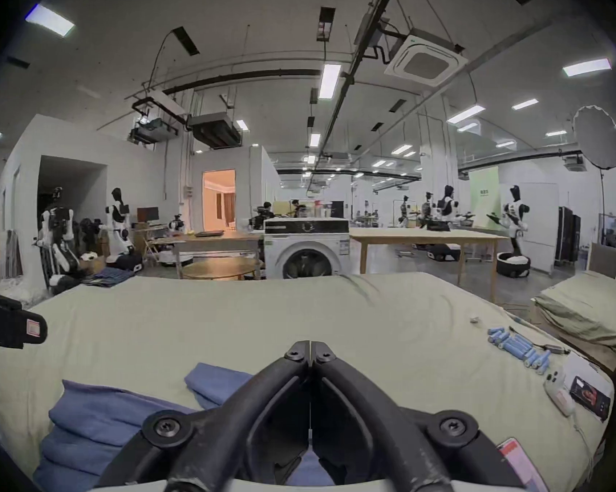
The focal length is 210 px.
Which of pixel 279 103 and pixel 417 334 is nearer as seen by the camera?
pixel 417 334

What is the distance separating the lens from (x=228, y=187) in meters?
6.381

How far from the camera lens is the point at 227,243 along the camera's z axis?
1462mm

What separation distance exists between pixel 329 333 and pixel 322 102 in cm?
825.6

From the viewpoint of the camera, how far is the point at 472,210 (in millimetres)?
3950

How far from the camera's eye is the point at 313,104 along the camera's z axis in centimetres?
664.4

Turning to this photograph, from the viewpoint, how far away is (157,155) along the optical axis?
4.733 metres

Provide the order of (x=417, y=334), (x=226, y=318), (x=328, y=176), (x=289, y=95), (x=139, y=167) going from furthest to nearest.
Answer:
(x=328, y=176) → (x=289, y=95) → (x=139, y=167) → (x=226, y=318) → (x=417, y=334)

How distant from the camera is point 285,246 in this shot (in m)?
1.371

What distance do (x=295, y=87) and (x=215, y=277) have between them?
22.379ft

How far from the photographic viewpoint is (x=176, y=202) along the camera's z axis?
16.927 ft

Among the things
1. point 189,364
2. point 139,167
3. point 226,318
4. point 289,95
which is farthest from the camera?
point 289,95

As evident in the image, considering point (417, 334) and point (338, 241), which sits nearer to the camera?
point (417, 334)

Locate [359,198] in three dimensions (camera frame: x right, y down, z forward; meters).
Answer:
(1.978, -1.849, 7.749)

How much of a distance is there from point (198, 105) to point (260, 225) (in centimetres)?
552.9

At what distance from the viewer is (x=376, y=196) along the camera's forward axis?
7585 millimetres

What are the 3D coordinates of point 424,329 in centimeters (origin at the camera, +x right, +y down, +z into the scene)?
(32.0, 22.7, 47.9)

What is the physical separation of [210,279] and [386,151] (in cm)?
857.9

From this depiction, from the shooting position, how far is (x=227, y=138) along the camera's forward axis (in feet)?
16.699

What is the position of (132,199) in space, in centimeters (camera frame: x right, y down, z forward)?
(-445.5, -122.5, 392.6)

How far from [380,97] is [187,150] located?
21.920 feet

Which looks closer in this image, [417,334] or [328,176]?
[417,334]

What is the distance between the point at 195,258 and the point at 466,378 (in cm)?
444.8
